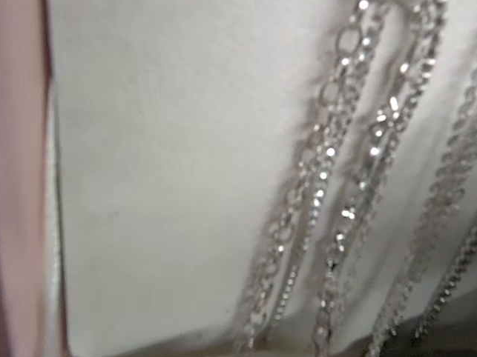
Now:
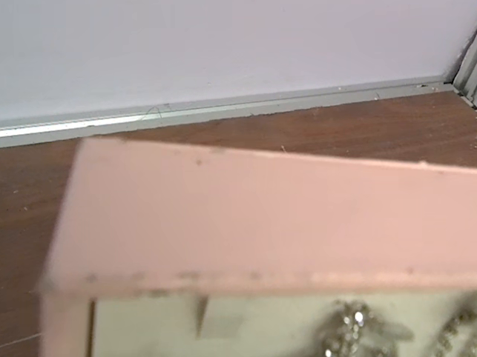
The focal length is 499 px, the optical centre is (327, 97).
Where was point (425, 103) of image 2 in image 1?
out of view
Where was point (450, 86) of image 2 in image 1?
out of view
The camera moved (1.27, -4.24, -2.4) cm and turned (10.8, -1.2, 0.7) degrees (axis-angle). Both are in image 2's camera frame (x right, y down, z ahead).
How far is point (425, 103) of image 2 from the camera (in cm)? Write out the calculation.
Match in image 1: out of view, so can't triangulate
Estimated depth: about 61.8 cm
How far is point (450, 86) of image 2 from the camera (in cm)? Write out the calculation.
Match in image 1: out of view, so can't triangulate
Estimated depth: about 67.9 cm
